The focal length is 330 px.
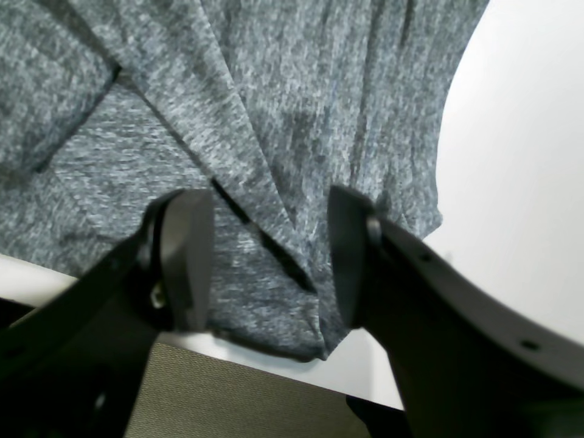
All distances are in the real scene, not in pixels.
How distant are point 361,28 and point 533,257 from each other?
17.7 cm

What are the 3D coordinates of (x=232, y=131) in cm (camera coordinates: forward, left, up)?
(16.9, 3.1, 4.5)

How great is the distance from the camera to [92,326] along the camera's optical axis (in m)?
0.060

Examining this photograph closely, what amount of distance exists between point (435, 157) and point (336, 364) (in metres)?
0.133

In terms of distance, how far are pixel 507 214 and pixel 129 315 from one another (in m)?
0.219

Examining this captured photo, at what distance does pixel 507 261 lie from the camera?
218mm

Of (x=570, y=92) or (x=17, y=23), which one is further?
(x=570, y=92)

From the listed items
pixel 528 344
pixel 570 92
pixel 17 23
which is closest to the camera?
pixel 528 344

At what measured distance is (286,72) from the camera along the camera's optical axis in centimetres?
17.5

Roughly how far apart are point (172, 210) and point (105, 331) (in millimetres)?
33

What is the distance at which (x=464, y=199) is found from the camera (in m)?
0.204

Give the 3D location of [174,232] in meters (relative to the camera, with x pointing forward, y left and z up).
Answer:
(0.081, 0.029, -0.003)

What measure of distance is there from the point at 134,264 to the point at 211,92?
0.384 ft

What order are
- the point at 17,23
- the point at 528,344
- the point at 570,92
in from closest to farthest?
the point at 528,344, the point at 17,23, the point at 570,92

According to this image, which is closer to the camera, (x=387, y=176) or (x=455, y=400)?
(x=455, y=400)

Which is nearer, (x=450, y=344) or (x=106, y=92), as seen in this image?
(x=450, y=344)

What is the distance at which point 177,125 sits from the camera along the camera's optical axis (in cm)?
16.5

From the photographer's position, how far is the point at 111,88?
161 millimetres

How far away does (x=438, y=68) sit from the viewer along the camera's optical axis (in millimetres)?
190

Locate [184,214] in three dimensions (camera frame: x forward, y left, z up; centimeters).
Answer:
(8.5, 2.8, 0.1)

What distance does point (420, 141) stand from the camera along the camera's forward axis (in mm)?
192

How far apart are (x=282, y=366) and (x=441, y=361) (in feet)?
0.457

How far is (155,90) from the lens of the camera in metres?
0.162
